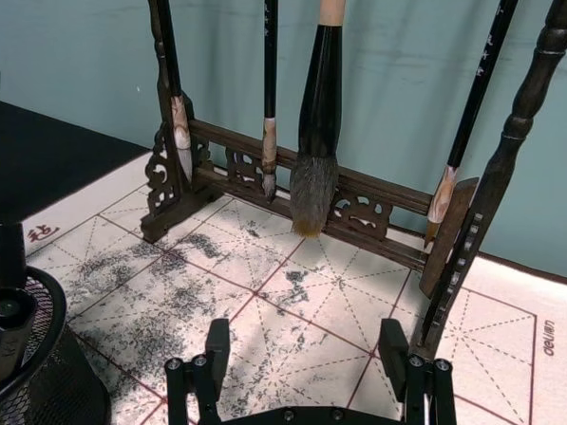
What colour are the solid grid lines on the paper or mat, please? The solid grid lines are red.
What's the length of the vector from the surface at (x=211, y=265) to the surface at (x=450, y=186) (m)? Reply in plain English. About 0.203 m.
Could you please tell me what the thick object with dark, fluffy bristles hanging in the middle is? A large calligraphy brush
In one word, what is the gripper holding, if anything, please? Nothing
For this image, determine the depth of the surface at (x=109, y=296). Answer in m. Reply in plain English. 0.293 m, roughly.
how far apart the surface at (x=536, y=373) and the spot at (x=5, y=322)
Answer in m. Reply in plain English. 0.300 m or so.
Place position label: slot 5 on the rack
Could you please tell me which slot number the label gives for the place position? The label gives slot 5.
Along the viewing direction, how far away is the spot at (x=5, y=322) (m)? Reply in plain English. That's 0.132 m.
